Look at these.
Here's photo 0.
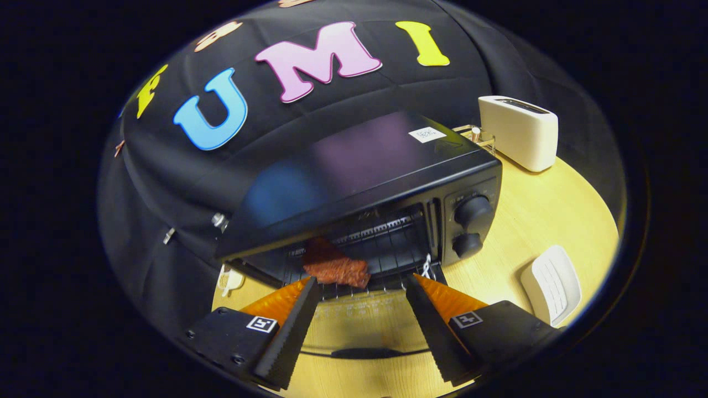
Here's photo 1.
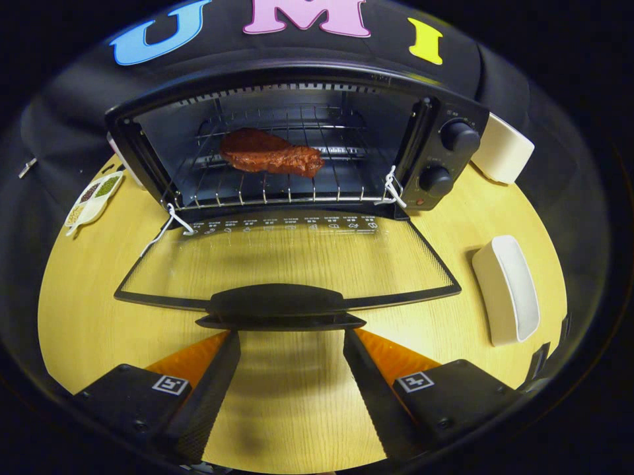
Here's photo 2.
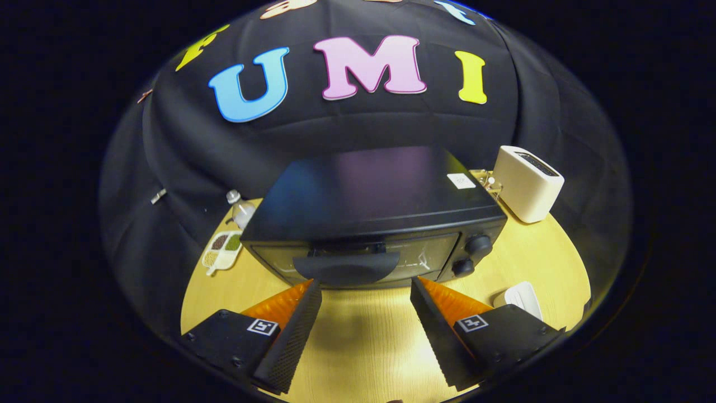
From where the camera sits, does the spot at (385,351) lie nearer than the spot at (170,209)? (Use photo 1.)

Yep

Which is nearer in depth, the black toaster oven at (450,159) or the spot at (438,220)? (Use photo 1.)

The black toaster oven at (450,159)

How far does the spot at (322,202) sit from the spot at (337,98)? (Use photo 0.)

0.516 m

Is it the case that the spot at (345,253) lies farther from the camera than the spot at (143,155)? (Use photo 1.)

Yep

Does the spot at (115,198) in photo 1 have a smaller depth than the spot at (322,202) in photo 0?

Nope

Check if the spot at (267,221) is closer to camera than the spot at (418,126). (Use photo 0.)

Yep

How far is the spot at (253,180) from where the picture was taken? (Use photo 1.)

0.258 m

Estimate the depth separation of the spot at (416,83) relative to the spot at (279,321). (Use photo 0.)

0.393 m

